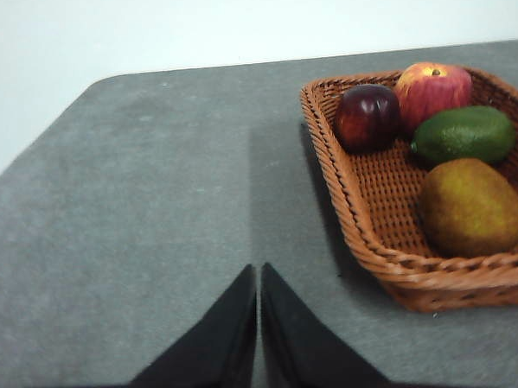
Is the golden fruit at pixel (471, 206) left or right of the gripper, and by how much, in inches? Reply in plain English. The arm's lateral step to align the jaws with the golden fruit at pixel (471, 206) is 5.2 in to the right.
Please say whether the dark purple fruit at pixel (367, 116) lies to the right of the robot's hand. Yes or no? Yes.
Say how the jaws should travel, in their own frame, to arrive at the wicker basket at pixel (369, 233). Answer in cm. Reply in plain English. The hand-frame displacement from the fingertips to the wicker basket at pixel (369, 233) is 6.0 cm to the right, 3.2 cm down and 8.8 cm forward.
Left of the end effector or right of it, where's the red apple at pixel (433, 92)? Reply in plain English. Relative to the end effector, the red apple at pixel (433, 92) falls on the right.
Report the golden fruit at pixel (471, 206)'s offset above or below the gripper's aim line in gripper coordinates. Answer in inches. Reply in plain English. The up/down offset of the golden fruit at pixel (471, 206) from the tool axis, in the tool frame, is 1.2 in down.
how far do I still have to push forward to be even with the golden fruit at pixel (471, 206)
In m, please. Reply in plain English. Ignoring sideways offset, the golden fruit at pixel (471, 206) is ahead of the fingertips along the approach axis by 0.119 m.
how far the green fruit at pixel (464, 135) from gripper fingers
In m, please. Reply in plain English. The green fruit at pixel (464, 135) sits 0.265 m from the gripper's fingertips.
